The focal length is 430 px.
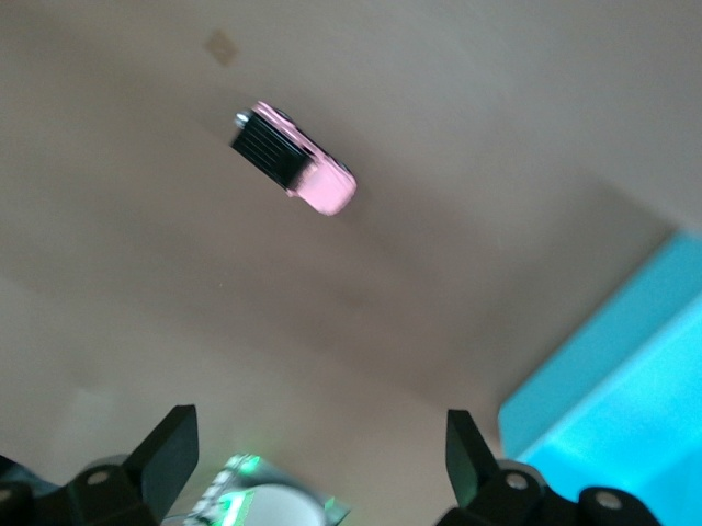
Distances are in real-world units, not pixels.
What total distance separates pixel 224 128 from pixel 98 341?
0.350m

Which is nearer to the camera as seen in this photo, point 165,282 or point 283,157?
point 283,157

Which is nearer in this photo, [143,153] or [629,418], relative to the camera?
[143,153]

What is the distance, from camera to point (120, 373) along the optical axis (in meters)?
0.591

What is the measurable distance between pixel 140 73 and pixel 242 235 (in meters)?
0.197

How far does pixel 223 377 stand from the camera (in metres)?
0.573

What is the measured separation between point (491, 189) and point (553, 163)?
0.064 m

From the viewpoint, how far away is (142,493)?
0.112 meters

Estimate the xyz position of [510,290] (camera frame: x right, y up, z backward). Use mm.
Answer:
(178, -30, -482)

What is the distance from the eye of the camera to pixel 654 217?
1.425 feet

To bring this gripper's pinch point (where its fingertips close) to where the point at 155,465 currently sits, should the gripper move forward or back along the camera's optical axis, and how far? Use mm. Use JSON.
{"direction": "back", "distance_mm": 46}

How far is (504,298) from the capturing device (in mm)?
486

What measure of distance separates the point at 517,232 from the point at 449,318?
126 millimetres

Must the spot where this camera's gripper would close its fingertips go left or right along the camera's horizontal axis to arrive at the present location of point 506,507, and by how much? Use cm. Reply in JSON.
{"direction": "right", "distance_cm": 4.5}

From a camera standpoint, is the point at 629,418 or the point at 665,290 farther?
the point at 629,418

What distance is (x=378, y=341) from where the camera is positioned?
526mm

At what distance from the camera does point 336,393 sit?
0.563 metres

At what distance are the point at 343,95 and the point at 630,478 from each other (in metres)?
0.607

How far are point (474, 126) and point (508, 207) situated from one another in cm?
9.2

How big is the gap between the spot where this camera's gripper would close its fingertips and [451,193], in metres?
0.336

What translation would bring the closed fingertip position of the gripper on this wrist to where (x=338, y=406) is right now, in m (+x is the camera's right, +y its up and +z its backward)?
(-0.010, -0.130, -0.406)

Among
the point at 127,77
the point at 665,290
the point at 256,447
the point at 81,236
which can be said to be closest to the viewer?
the point at 665,290

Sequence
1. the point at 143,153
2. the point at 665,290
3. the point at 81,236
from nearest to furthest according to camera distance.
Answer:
the point at 665,290
the point at 143,153
the point at 81,236

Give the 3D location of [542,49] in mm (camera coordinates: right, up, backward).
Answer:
(175, 200, -390)

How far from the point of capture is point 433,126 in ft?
1.401

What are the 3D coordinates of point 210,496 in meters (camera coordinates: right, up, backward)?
(-0.222, -0.360, -0.651)

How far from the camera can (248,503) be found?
609 millimetres
